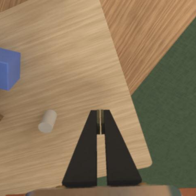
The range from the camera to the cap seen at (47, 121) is 23.2 cm.
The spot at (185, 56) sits 112.5 cm from the camera.
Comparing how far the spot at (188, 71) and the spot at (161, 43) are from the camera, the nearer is the spot at (161, 43).
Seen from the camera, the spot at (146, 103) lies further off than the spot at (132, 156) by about 102.3 cm.
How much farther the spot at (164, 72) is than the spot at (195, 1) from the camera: 101.0 cm.
